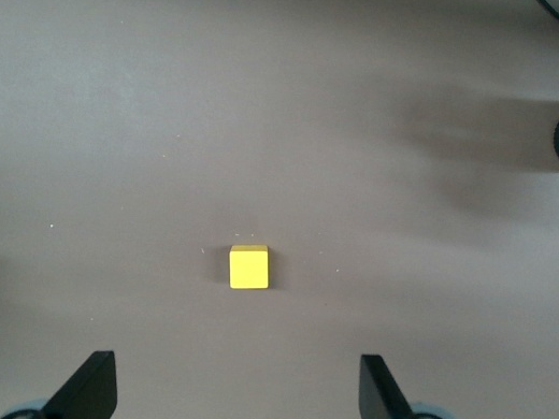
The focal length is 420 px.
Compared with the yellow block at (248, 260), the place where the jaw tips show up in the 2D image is lower.
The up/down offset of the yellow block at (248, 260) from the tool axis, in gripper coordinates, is 0.045 metres down.
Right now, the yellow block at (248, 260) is 0.378 metres from the gripper tips.
